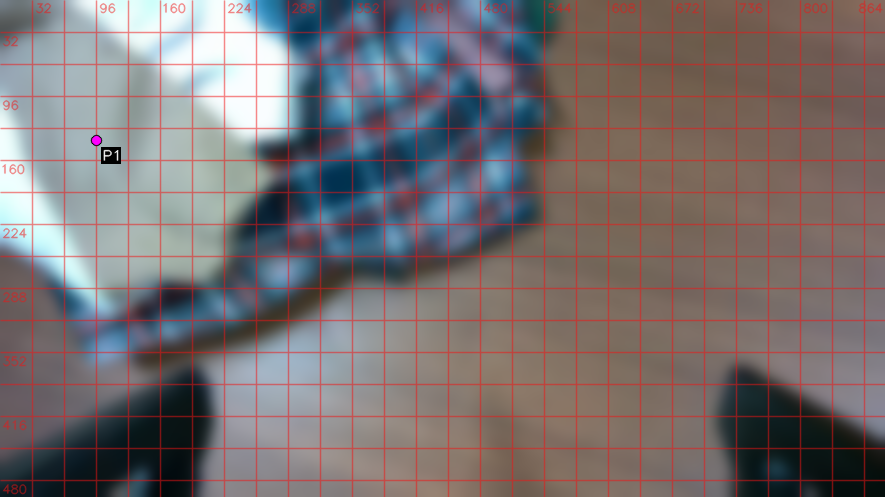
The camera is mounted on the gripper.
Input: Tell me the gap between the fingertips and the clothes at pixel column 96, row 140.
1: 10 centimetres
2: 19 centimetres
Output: 2: 19 centimetres
